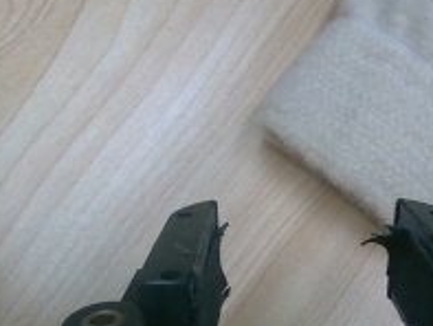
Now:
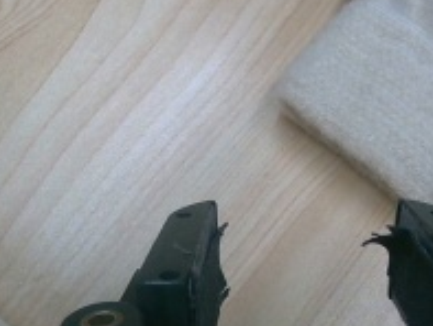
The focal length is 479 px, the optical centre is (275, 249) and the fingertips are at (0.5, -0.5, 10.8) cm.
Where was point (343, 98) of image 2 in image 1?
[328, 124]
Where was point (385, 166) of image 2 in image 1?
[372, 195]
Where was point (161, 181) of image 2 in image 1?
[141, 214]
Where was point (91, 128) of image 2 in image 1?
[67, 160]
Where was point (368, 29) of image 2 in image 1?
[352, 50]
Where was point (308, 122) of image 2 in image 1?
[292, 149]
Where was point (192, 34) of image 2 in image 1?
[171, 56]
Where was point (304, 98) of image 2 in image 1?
[286, 125]
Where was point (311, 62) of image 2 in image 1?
[293, 87]
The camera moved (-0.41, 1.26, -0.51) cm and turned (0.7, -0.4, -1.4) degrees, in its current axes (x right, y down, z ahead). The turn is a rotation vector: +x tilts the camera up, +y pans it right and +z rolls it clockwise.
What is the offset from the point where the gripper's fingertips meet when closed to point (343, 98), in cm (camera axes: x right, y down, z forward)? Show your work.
Same point in image 1: (328, 124)
Lens distortion: small
Without the rotation = (328, 124) rotated by (-0.7, 0.4, 1.4) degrees = (334, 131)
Parallax in y = 131 - 98 = 33 px
Pixels from centre = 131 - 249 = -118 px
Depth = (focal length · move down - pixels from centre · move ahead) / parallax = (479 · 1.26 - (-118) · (-0.51)) / 33 = (603.54 - 60.18) / 33 = 543.36 / 33 = 16.5 cm
Right of the camera = (x - centre x) · depth / focal length = (343 - 275) · 16.5 / 479 = 2.3 cm
Down from the camera = (y - centre y) · depth / focal length = (98 - 249) · 16.5 / 479 = -5.2 cm
Offset = (right, down, depth) - fingertips = (2.3, -5.2, 16.5) - (0.5, -0.5, 10.8) = (1.8, -4.7, 5.7) cm
Between the fingers? no
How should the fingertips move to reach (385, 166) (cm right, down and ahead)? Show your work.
Same point in image 1: (372, 195)
Lens distortion: small
Without the rotation = (372, 195) rotated by (-0.7, 0.4, 1.4) degrees = (377, 203)
Parallax in y = 203 - 166 = 37 px
Pixels from centre = 203 - 249 = -46 px
Depth = (focal length · move down - pixels from centre · move ahead) / parallax = (479 · 1.26 - (-46) · (-0.51)) / 37 = (603.54 - 23.46) / 37 = 580.08 / 37 = 15.7 cm
Right of the camera = (x - centre x) · depth / focal length = (385 - 275) · 15.7 / 479 = 3.6 cm
Down from the camera = (y - centre y) · depth / focal length = (166 - 249) · 15.7 / 479 = -2.7 cm
Offset = (right, down, depth) - fingertips = (3.6, -2.7, 15.7) - (0.5, -0.5, 10.8) = (3.1, -2.2, 4.9) cm
Between the fingers? no
